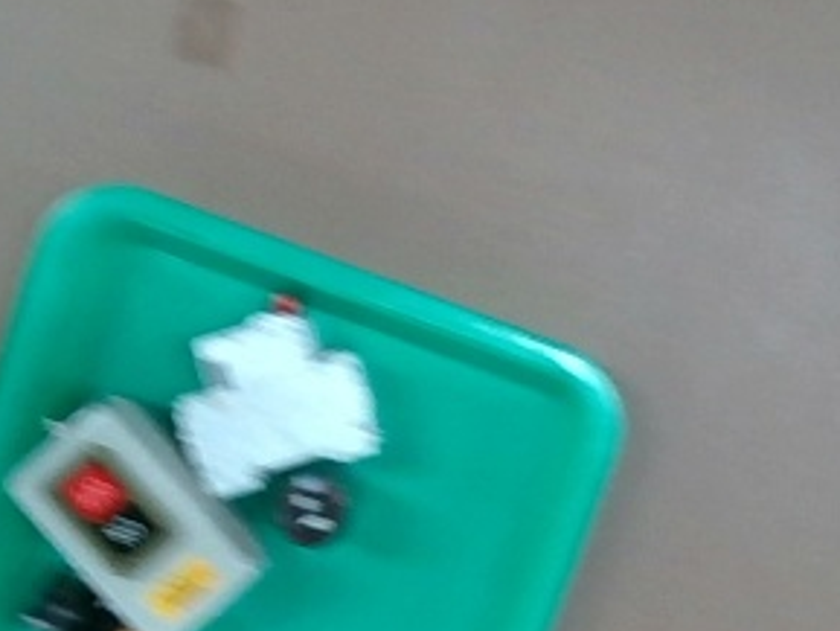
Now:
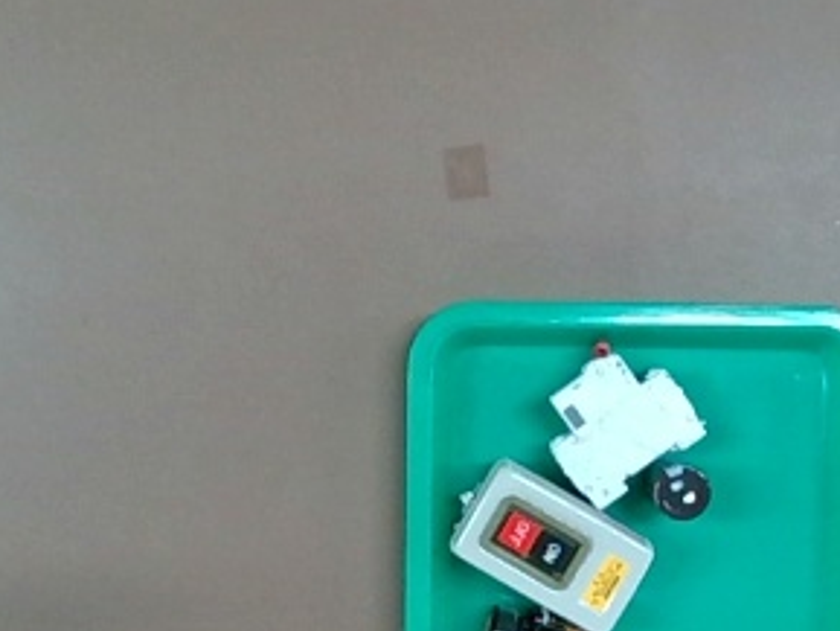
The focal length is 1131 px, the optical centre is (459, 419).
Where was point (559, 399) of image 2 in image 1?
[203, 347]
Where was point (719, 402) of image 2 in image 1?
[413, 415]
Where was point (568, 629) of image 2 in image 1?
[117, 626]
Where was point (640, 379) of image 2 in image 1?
[319, 357]
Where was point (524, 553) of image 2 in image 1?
[91, 521]
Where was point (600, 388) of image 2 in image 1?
[262, 350]
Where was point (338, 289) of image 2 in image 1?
out of view
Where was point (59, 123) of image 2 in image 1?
out of view
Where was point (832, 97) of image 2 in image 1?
[680, 100]
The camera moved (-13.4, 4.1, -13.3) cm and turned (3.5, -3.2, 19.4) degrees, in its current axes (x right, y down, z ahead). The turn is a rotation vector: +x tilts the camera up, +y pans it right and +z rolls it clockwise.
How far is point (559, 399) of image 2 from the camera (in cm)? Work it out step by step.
Same point in image 1: (203, 347)
Lens distortion: small
With the camera's turn undone = (203, 347) rotated by (-3.5, 3.2, -19.4) degrees = (270, 493)
Shift in x = 270 − 559 = -289 px
Pixels from centre = 270 − 459 = -189 px
Depth = (focal length × move right − pixels from centre × move ahead) / shift = (1131 × (-13.4) − (-189) × (-13.3)) / (-289) = (-15155.4 − 2513.7) / (-289) = -17669.1 / (-289) = 61.1 cm
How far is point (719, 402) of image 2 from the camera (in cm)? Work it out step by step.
Same point in image 1: (413, 415)
Lens distortion: small
With the camera's turn undone = (413, 415) rotated by (-3.5, 3.2, -19.4) degrees = (488, 488)
Shift in x = 488 − 719 = -231 px
Pixels from centre = 488 − 459 = 29 px
Depth = (focal length × move right − pixels from centre × move ahead) / shift = (1131 × (-13.4) − 29 × (-13.3)) / (-231) = (-15155.4 − (-385.7)) / (-231) = -14769.7 / (-231) = 63.9 cm
